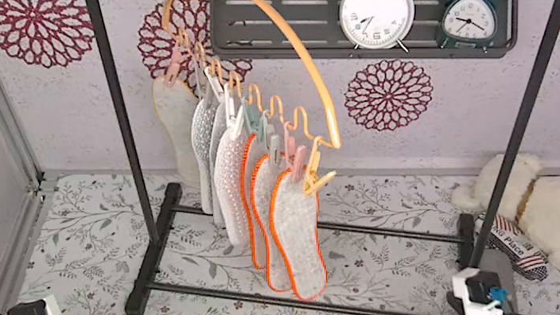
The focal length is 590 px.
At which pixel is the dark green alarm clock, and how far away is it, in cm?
(469, 17), 91.7 cm
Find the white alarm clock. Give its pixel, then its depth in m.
(375, 11), 0.887 m
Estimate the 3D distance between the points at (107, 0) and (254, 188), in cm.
46.7
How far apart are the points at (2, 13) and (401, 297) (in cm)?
83.9
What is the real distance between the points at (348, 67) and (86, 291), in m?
0.63
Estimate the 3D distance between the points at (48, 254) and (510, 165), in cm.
82.1
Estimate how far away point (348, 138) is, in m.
1.23
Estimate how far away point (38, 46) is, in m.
1.05
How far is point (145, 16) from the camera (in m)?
1.01
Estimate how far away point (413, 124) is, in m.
1.20
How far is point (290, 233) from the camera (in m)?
0.78
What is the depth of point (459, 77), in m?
1.11
